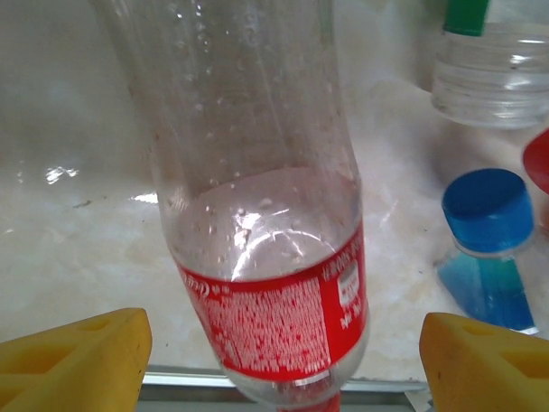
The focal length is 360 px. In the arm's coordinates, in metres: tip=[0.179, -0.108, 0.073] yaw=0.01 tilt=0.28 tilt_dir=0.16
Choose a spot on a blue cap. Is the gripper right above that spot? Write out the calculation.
Blue cap: at (486, 204)
Spot straight below the gripper: (281, 317)
Gap right in the image ≈ 0.084 m
Gap up in the image ≈ 0.014 m
Image right, in the arm's axes = (cos(yaw), sin(yaw)) = (cos(0.01), sin(0.01)) = (1.000, 0.010)
Image up, in the arm's axes = (-sin(yaw), cos(yaw)) = (-0.010, 1.000)
Move = gap right × image right + gap up × image up = 0.084 × (1.000, 0.010) + 0.014 × (-0.010, 1.000) = (0.084, 0.015) m
Goal = tip + move = (0.179, -0.108) + (0.084, 0.015) = (0.263, -0.093) m
Distance to move = √(0.084² + 0.015²) = 0.085 m
Lined up (within 0.02 m)? 0.085 ≥ 0.02, so no
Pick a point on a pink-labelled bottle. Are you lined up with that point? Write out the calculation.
Pink-labelled bottle: at (227, 60)
Spot straight below the gripper: (281, 317)
Gap right in the image ≈ -0.003 m
Gap up in the image ≈ 0.064 m
Image right, in the arm's axes = (cos(yaw), sin(yaw)) = (cos(0.01), sin(0.01)) = (1.000, 0.010)
Image up, in the arm's axes = (-sin(yaw), cos(yaw)) = (-0.010, 1.000)
Move = gap right × image right + gap up × image up = -0.003 × (1.000, 0.010) + 0.064 × (-0.010, 1.000) = (-0.004, 0.064) m
Goal = tip + move = (0.179, -0.108) + (-0.004, 0.064) = (0.175, -0.044) m
Distance to move = √((-0.004)² + 0.064²) = 0.064 m
Lined up (within 0.02 m)? 0.064 ≥ 0.02, so no
